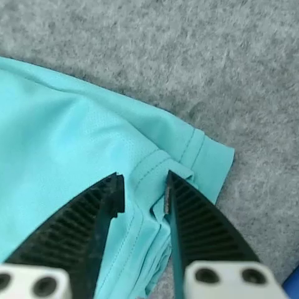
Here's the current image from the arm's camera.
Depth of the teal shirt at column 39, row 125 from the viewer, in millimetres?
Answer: Looks like 154 millimetres.
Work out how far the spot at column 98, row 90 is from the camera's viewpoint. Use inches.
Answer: Approximately 6.0 inches.
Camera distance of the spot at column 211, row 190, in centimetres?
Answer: 17.1 centimetres.
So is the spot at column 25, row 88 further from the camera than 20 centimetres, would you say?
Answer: Nope.
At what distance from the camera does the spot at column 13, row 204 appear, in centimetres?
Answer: Somewhere near 17.0 centimetres.
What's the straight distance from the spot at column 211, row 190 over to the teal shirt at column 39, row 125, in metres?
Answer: The distance is about 0.106 metres.
